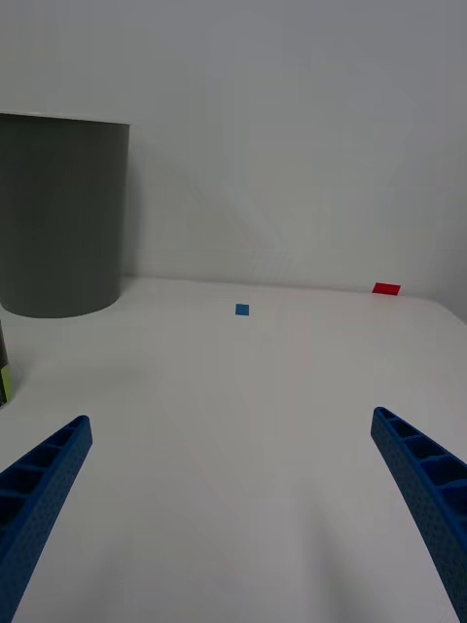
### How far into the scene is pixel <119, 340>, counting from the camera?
46.4 cm.

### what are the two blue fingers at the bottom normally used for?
gripping and picking things up

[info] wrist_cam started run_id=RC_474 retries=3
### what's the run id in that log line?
the run id is RC_474.

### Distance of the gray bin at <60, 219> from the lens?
45.4 cm.

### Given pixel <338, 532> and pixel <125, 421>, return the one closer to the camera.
Pixel <338, 532>.

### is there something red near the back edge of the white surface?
yes, there's a small red piece near the back on the right.

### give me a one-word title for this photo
tabletop

